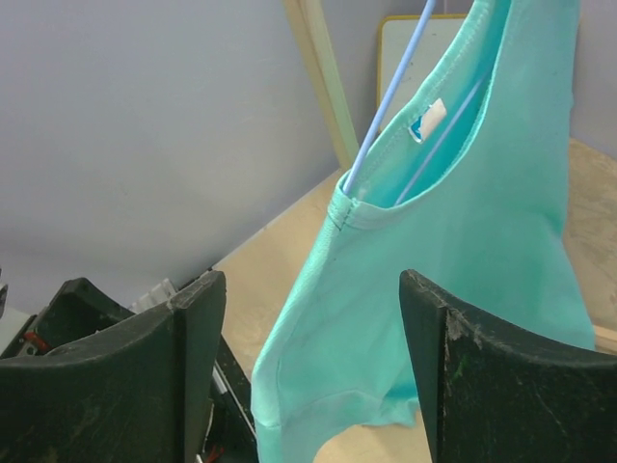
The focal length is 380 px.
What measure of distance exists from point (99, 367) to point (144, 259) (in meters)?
0.672

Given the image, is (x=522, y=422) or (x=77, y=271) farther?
(x=77, y=271)

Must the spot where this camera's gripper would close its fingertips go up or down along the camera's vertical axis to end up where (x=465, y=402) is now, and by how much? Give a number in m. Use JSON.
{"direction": "down", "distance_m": 0.022}

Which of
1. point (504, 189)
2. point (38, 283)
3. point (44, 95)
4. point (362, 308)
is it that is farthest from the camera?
point (38, 283)

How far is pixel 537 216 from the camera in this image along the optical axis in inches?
18.56

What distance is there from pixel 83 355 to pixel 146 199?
584 millimetres

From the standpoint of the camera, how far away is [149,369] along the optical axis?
8.1 cm

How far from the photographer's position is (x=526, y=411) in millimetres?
61

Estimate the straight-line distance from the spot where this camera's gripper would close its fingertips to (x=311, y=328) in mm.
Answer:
84

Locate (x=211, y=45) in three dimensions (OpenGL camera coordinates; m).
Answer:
(-0.141, 0.259, -0.510)

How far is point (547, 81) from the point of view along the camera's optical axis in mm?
311

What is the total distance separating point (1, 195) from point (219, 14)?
364 mm

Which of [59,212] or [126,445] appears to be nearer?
[126,445]

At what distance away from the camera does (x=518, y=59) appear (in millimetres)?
275

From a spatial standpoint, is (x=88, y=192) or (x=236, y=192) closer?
(x=88, y=192)

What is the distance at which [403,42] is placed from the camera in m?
0.658

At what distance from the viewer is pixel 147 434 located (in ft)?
0.265

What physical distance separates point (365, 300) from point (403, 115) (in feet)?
0.418

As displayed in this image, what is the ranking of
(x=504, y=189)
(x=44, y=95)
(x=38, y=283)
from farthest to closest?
(x=38, y=283)
(x=44, y=95)
(x=504, y=189)

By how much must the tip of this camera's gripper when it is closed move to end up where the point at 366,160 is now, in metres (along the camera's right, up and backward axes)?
(0.029, 0.056, -0.053)

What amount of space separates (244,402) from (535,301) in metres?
0.458

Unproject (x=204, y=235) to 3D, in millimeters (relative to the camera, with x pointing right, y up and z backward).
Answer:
(-210, 1, -722)

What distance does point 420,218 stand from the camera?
0.906 ft

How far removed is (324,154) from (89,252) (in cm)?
45.8

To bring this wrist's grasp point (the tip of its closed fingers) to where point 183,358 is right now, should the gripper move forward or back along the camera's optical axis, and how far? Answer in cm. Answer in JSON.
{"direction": "back", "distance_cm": 4.8}

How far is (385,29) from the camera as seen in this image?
0.657 meters

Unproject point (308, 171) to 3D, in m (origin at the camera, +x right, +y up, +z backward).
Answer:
(-0.012, 0.133, -0.770)
